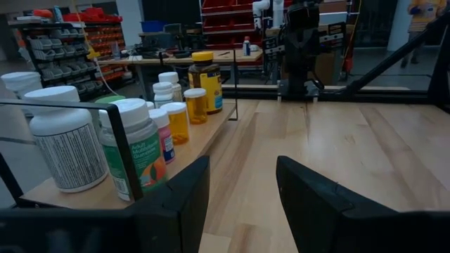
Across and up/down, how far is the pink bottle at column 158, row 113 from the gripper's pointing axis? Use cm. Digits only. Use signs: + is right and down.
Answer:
-10.9, 3.6
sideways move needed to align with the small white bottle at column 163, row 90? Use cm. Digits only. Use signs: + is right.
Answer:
-14.1
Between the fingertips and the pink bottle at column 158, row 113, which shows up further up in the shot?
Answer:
the pink bottle at column 158, row 113
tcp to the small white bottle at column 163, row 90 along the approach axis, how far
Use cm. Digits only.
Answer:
37.0
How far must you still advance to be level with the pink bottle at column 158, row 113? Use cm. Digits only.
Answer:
22.0
